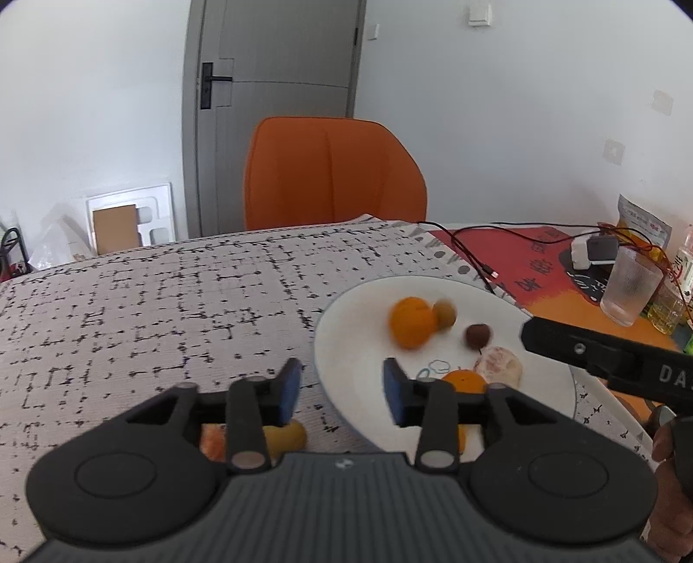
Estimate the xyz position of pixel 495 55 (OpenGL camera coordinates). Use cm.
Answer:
(47.3, 73.2, -72.7)

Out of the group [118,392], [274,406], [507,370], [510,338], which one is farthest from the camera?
[510,338]

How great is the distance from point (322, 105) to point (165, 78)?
812mm

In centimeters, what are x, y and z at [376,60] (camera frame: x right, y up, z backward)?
(15.7, 111.5, -127.8)

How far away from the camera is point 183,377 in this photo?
0.699 feet

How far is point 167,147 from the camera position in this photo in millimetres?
1253

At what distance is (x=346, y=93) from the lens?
1.489m

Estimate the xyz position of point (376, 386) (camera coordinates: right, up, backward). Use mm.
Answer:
(24, -70, -227)

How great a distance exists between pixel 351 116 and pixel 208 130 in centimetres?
75.5

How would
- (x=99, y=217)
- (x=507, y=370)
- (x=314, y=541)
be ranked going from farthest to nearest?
1. (x=99, y=217)
2. (x=507, y=370)
3. (x=314, y=541)

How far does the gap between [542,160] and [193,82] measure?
1430mm

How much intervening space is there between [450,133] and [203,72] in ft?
3.670

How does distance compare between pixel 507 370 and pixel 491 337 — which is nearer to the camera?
pixel 507 370

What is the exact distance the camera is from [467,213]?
1.031 meters

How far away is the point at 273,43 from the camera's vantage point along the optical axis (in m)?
1.186

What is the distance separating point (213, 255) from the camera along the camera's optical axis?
379 mm

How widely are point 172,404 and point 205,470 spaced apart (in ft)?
0.124

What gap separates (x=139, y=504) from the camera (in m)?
0.040

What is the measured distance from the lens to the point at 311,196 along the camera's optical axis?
700 millimetres

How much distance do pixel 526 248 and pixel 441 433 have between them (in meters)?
0.576

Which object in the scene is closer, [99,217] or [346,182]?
[346,182]

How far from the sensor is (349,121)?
2.438 feet

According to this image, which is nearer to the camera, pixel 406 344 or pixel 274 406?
pixel 274 406
